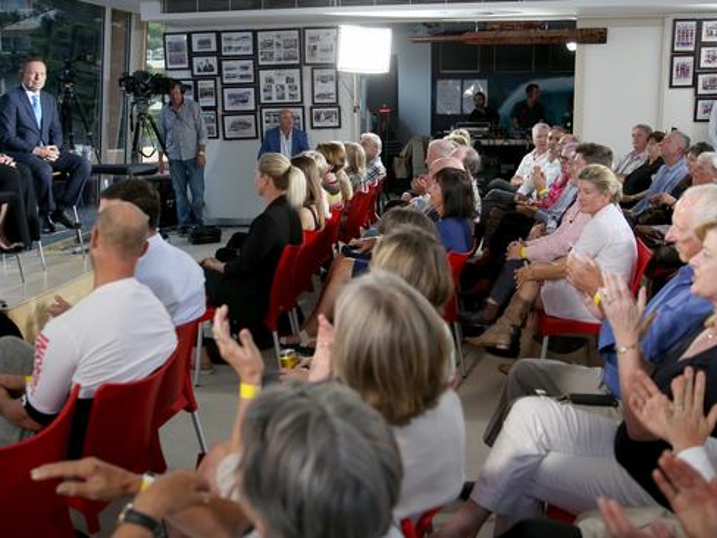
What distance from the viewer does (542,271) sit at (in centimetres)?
440

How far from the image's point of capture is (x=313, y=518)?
118cm

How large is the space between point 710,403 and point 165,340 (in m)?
1.64

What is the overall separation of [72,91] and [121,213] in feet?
21.6

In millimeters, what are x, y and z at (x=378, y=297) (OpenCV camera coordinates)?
(45, 66, 1865)

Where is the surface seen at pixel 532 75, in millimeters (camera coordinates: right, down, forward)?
(3266, -3627, 15258)

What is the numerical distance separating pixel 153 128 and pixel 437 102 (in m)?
7.52

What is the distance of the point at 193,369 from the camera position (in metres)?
4.88

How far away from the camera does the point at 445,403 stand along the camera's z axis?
202 cm

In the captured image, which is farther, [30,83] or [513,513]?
[30,83]

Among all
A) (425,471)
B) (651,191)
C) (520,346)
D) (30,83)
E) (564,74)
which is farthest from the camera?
(564,74)

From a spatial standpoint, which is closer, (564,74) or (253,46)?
(253,46)

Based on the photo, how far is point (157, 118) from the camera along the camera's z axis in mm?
10641

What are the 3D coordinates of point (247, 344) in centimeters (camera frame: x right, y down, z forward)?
(-28, 19, 205)

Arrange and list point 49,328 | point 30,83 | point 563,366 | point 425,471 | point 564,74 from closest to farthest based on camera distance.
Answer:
1. point 425,471
2. point 49,328
3. point 563,366
4. point 30,83
5. point 564,74

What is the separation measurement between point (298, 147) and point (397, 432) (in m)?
8.07

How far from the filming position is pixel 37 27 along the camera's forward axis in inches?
328

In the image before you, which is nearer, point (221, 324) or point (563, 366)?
point (221, 324)

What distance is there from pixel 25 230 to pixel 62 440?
3.68m

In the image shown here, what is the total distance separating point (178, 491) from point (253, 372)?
1.52ft

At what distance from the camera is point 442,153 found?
7.07m

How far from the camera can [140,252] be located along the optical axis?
2.71 meters

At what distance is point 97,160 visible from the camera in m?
9.59
